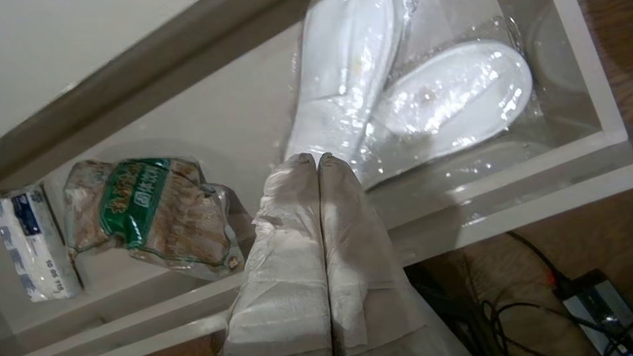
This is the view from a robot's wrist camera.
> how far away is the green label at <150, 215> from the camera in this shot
Approx. 20.2 in.
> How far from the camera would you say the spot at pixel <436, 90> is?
Approx. 20.1 in.
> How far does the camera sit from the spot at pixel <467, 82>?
Approx. 19.8 in.
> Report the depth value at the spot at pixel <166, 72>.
Approx. 23.2 in.
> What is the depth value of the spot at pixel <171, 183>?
Approx. 22.1 in.
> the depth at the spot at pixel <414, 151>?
Approx. 20.8 in.
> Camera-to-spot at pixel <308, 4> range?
Approx. 21.5 in.
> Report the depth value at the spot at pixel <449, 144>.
Approx. 20.4 in.
